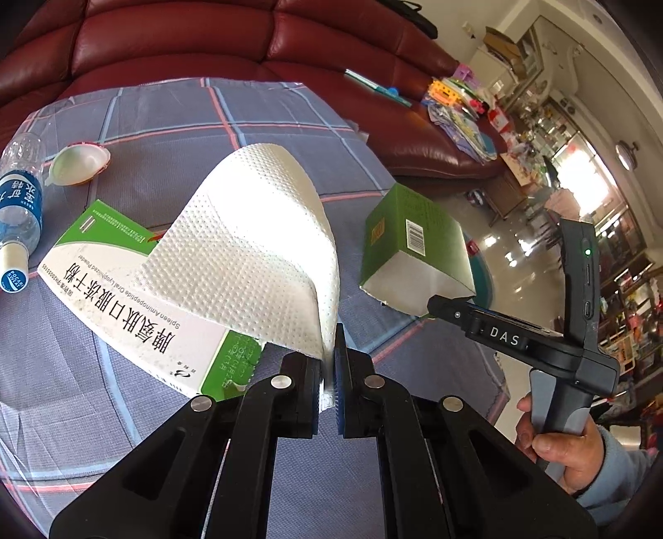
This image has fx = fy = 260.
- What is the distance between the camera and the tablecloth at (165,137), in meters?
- Approximately 0.224 m.
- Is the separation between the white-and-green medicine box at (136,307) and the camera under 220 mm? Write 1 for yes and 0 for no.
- 1
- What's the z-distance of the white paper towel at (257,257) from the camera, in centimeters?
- Approximately 10.5 cm.
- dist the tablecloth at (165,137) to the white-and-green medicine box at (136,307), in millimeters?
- Approximately 220 mm.
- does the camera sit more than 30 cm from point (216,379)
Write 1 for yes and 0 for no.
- 0
